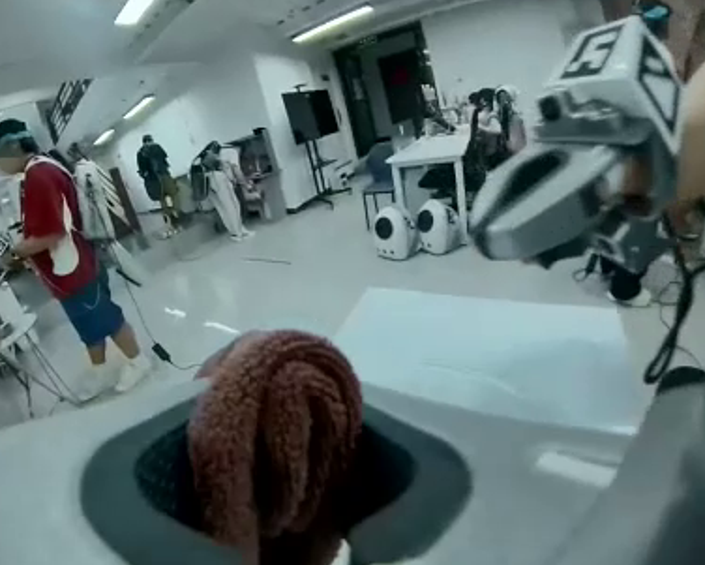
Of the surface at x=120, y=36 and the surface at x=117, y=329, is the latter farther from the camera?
No.
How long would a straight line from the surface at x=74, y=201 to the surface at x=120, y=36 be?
2.64 m.
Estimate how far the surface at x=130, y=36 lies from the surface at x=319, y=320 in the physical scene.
3.64 m.
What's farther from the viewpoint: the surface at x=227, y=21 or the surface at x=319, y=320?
The surface at x=227, y=21.
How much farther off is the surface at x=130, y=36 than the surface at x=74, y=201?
0.87 m.
